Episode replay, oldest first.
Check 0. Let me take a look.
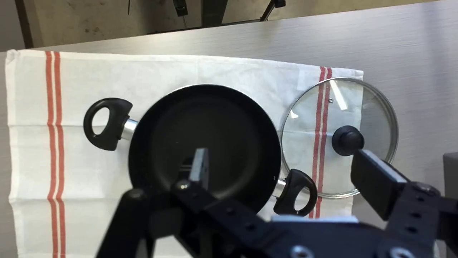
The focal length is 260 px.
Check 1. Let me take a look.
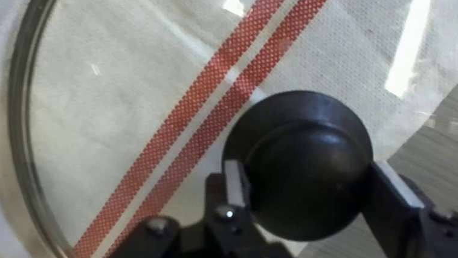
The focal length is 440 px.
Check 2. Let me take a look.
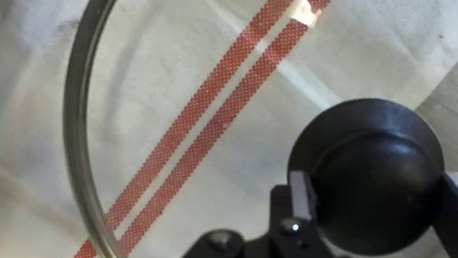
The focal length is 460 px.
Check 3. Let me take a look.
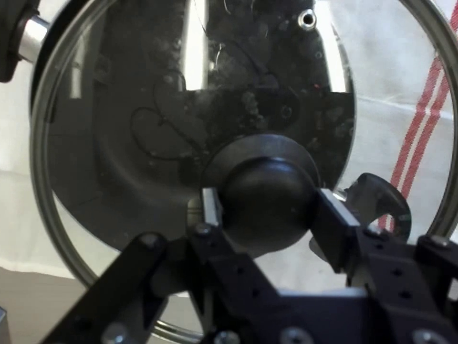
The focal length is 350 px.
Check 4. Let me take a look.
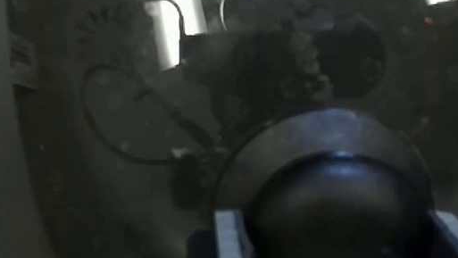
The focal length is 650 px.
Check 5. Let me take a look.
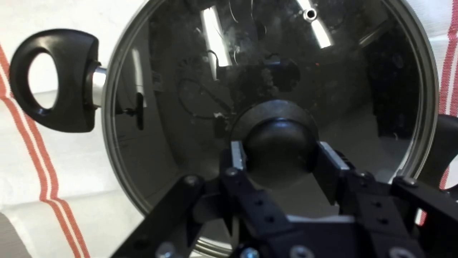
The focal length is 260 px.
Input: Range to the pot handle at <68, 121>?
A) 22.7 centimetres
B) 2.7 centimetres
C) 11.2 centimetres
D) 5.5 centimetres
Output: A
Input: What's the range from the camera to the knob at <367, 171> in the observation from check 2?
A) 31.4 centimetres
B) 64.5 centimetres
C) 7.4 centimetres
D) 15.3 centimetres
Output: D
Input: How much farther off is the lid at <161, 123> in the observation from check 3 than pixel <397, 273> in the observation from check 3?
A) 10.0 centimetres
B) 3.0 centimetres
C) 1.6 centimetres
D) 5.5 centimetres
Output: A
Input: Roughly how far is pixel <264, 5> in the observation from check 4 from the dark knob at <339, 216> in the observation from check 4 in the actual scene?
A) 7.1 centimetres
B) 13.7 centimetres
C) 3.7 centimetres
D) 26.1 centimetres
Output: A
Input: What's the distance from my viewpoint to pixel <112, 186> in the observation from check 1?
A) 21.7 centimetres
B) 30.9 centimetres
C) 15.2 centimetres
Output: A
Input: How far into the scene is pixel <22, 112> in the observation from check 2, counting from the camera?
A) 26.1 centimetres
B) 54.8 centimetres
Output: A
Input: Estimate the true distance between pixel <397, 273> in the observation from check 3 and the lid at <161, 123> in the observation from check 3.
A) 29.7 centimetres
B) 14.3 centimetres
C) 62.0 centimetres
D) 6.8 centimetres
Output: B
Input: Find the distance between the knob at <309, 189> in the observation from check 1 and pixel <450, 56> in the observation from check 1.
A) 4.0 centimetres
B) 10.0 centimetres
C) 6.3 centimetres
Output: B
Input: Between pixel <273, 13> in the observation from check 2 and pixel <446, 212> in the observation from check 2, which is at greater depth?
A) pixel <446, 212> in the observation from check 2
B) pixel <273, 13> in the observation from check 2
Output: B
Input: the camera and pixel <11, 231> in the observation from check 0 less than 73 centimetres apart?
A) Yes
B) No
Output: A
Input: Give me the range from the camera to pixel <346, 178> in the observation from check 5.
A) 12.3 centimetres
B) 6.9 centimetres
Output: A
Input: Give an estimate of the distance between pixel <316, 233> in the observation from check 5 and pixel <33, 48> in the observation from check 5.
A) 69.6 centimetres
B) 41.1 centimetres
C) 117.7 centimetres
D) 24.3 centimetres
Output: D
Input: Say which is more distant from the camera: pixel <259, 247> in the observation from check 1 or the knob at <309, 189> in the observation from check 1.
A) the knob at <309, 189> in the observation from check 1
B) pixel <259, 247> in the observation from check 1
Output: A
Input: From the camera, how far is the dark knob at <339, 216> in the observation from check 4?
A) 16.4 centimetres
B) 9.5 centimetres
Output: A
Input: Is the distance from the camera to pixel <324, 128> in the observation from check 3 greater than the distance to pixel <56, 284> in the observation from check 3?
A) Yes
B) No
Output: B
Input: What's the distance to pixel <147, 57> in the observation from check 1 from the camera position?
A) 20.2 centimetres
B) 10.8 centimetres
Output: A
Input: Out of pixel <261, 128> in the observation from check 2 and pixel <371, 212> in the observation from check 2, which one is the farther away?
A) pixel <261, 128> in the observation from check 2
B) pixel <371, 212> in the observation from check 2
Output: A
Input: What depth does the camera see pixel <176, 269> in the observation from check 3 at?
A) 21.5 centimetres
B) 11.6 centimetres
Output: B
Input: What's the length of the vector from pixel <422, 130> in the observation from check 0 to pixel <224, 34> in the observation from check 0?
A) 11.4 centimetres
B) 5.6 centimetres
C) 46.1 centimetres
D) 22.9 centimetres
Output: C
